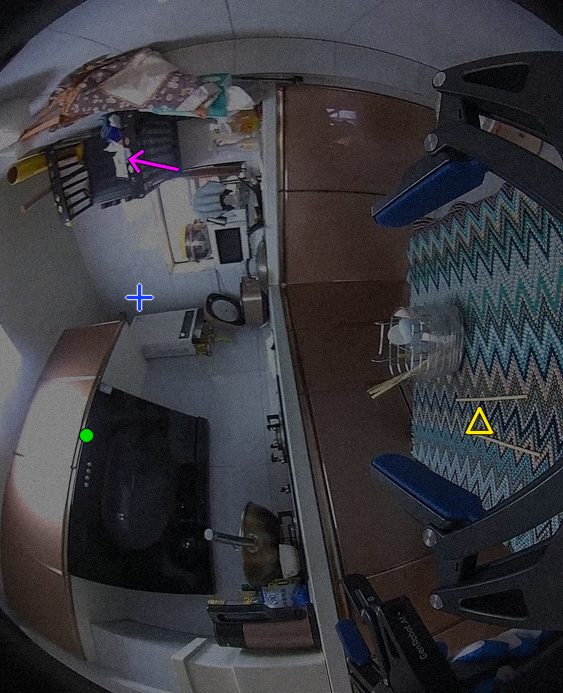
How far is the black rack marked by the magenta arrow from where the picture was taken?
67 cm

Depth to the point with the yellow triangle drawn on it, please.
40 cm

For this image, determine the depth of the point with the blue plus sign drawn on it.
177 cm

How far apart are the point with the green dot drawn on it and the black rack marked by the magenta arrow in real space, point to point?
109 cm

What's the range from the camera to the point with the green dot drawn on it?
79 cm

